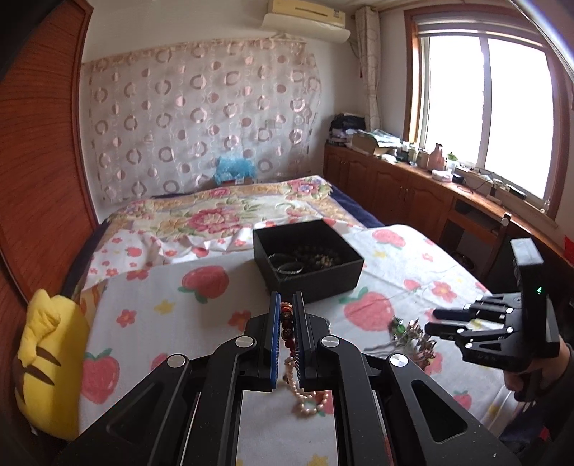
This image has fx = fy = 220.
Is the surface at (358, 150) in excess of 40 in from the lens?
Yes
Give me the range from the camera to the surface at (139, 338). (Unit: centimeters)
~22.2 cm
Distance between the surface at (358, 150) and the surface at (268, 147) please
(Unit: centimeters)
~86.0 cm
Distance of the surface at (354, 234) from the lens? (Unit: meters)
~0.460 m
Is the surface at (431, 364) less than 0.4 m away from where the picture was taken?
Yes
